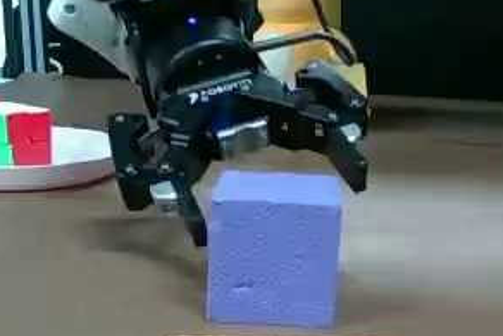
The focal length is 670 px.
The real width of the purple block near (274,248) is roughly 6cm.
